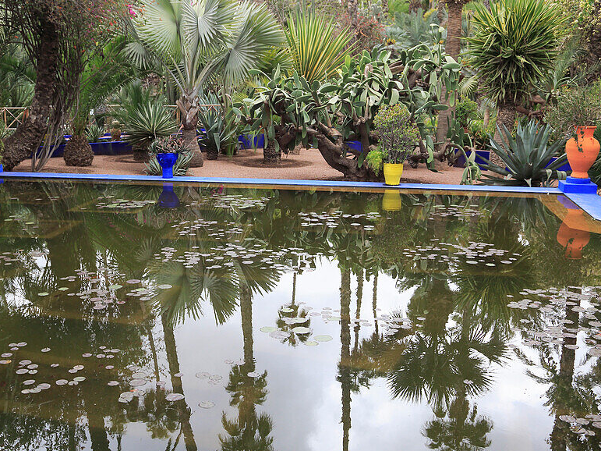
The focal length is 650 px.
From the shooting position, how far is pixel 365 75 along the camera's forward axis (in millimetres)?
12640

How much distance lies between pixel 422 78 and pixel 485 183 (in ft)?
7.95

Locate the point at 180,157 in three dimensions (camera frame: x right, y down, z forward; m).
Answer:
(-2.74, -1.55, 14.66)

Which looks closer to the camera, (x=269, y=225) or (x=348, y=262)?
(x=348, y=262)

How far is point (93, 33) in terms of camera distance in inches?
542

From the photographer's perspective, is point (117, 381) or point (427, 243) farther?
point (427, 243)

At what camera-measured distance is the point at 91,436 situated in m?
3.50

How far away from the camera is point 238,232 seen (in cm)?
843

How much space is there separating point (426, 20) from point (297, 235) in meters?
19.9

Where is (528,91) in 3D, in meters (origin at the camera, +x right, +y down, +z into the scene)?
(4.72, -2.78, 14.02)

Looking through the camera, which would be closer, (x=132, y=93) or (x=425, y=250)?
(x=425, y=250)

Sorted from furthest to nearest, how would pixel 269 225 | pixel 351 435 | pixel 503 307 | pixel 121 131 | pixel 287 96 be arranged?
pixel 121 131, pixel 287 96, pixel 269 225, pixel 503 307, pixel 351 435

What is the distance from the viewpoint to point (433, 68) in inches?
501

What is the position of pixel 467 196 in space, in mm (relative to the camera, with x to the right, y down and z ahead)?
(2969, -515, 11881)

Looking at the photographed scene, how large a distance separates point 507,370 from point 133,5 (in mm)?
13000

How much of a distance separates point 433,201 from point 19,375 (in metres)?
8.22

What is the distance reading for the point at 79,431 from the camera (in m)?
3.52

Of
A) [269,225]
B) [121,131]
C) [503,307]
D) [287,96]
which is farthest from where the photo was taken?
[121,131]

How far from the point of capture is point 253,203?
10.8 m

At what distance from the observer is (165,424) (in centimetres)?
366

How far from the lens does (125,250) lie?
24.5 ft

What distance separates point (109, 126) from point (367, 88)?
11831 millimetres

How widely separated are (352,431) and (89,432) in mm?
1497
